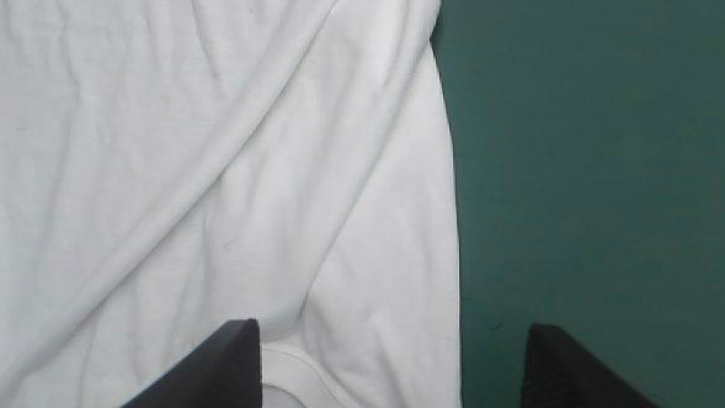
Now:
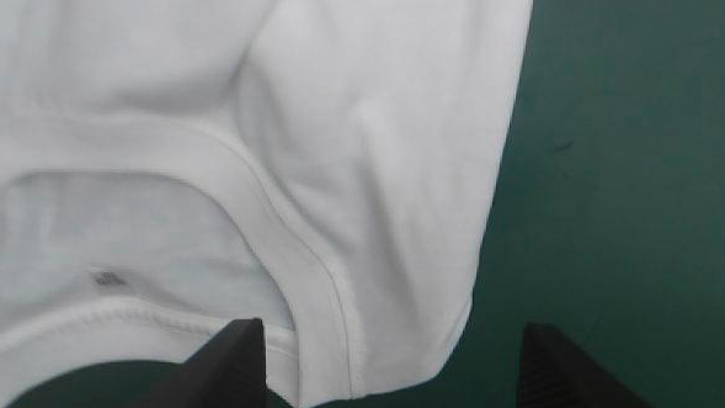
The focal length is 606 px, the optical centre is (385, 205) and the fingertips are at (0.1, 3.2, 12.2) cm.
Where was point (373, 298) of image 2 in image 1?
out of view
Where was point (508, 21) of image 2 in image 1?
[446, 257]
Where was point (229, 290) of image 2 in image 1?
out of view
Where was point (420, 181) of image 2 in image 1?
[413, 357]
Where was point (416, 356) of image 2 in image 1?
out of view
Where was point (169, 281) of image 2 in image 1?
out of view
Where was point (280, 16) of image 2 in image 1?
[323, 273]
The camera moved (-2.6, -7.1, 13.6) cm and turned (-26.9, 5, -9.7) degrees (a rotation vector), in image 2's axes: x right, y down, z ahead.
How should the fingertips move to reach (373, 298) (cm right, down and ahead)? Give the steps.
Same point in image 1: out of view, so can't triangulate
Depth by eye ≈ 22.1 cm
Right of the camera = (x - centre x) × depth / focal length = (373 - 385) × 22.1 / 606 = -0.4 cm
Down from the camera = (y - centre y) × depth / focal length = (298 - 205) × 22.1 / 606 = 3.4 cm
From the fingertips = (right, down, depth) - fingertips = (-0.4, 3.4, 22.1) - (0.1, 3.2, 12.2) = (-0.5, 0.2, 9.9) cm
Would closing now pinch that exact spot? no
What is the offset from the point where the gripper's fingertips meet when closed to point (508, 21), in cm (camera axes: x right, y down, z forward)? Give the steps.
Same point in image 1: (446, 257)
Lens distortion: small
Without the rotation = (446, 257) rotated by (26.9, -5, 9.7) degrees = (410, -32)
Parallax in x = 410 - 508 = -98 px
Pixels from centre = 410 - 385 = 25 px
Depth = (focal length × move right - pixels from centre × move ahead) / parallax = (606 × (-2.6) - 25 × 13.6) / (-98) = (-1575.6 - 340) / (-98) = -1915.6 / (-98) = 19.5 cm
Right of the camera = (x - centre x) × depth / focal length = (508 - 385) × 19.5 / 606 = 4.0 cm
Down from the camera = (y - centre y) × depth / focal length = (21 - 205) × 19.5 / 606 = -5.9 cm
From the fingertips = (right, down, depth) - fingertips = (4.0, -5.9, 19.5) - (0.1, 3.2, 12.2) = (3.9, -9.1, 7.3) cm
Would closing now pinch that exact spot? no
